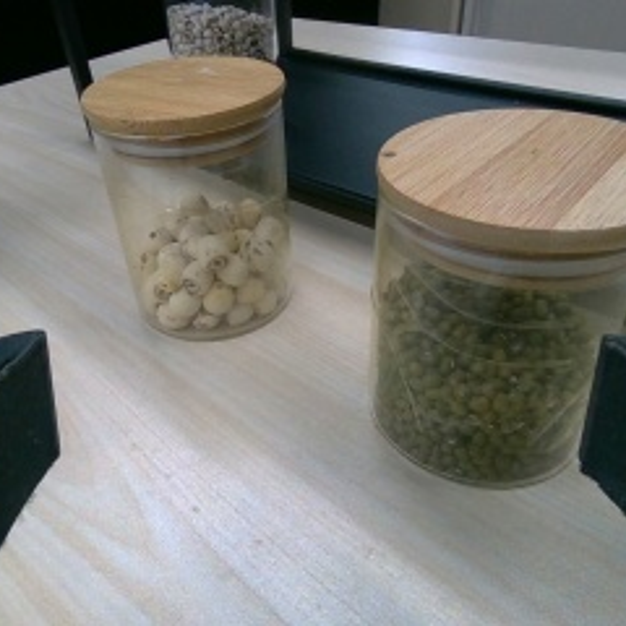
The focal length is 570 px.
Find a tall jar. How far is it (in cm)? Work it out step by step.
Pixel: (215, 27)
Edge pixels: (168, 29), (275, 29)
Size in pixels = 275 - 168 = 107 px
True size ~ 6.5 cm
Depth = focal length * true size / size in pixels = 570 * 6.5 / 107 = 34.6 cm
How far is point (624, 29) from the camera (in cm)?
146.7
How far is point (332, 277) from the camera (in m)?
0.24
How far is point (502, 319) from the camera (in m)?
0.12
